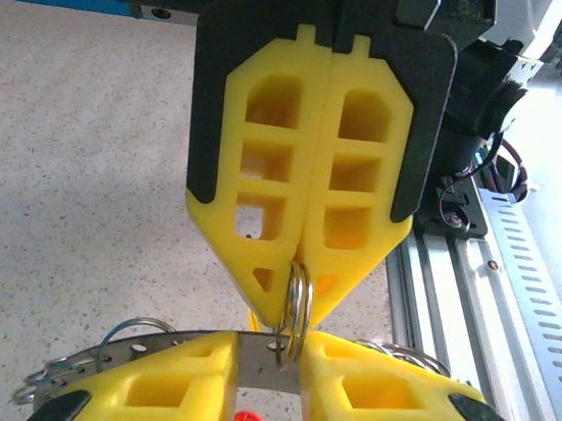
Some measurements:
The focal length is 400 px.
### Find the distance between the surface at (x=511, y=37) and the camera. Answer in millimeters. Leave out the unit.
312

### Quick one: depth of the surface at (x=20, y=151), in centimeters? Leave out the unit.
38.7

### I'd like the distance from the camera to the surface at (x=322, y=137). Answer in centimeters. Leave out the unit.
8.1

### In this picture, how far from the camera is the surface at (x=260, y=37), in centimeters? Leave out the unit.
7.4

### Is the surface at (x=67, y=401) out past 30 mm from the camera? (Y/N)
Y

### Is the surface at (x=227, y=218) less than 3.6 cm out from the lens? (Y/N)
N

